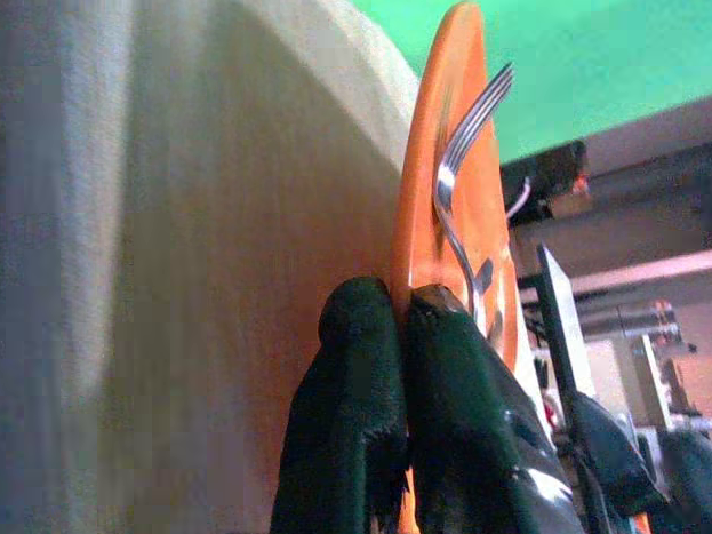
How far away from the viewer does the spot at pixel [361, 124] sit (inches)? Depth: 9.7 inches.
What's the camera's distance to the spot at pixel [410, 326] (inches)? I'd estimate 3.1 inches.
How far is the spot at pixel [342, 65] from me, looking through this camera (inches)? It's roughly 9.5 inches from the lens.
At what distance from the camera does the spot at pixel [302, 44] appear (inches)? 8.3 inches, roughly.
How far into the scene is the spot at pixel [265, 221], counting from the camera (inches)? The depth is 6.2 inches.
